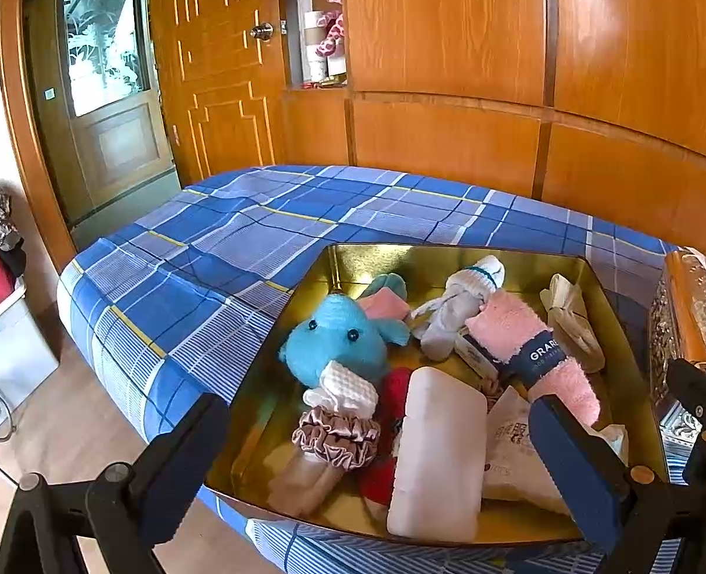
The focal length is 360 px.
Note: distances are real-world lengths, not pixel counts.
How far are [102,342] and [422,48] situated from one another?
67.4 cm

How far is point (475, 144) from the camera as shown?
0.574 m

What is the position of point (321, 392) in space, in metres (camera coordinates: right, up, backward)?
(-0.020, -0.066, -0.221)

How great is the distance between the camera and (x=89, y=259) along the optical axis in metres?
0.537

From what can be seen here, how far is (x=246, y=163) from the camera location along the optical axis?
1.473 meters

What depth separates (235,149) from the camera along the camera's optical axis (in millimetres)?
1464

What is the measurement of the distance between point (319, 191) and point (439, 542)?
585 millimetres

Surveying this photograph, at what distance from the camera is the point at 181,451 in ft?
0.249

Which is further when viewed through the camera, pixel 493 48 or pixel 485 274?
pixel 493 48

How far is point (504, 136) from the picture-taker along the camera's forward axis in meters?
0.534

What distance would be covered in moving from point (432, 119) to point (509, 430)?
1.834ft

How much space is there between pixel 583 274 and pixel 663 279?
0.089 metres

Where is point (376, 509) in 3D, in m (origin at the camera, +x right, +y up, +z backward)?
(0.013, -0.143, -0.200)

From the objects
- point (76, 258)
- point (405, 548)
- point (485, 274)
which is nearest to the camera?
point (405, 548)

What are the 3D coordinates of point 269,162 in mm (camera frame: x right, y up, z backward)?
(-349, 511, -1398)

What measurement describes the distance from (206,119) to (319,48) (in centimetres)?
94.3

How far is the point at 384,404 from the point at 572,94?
0.532 metres

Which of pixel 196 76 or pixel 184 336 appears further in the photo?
pixel 196 76

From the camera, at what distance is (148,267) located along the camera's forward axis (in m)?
0.476

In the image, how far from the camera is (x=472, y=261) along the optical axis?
1.155 feet

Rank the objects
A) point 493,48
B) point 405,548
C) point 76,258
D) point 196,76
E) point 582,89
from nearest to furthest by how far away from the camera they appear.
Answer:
1. point 405,548
2. point 582,89
3. point 493,48
4. point 76,258
5. point 196,76

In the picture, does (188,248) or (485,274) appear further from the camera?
(188,248)

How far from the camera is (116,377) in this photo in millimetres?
345
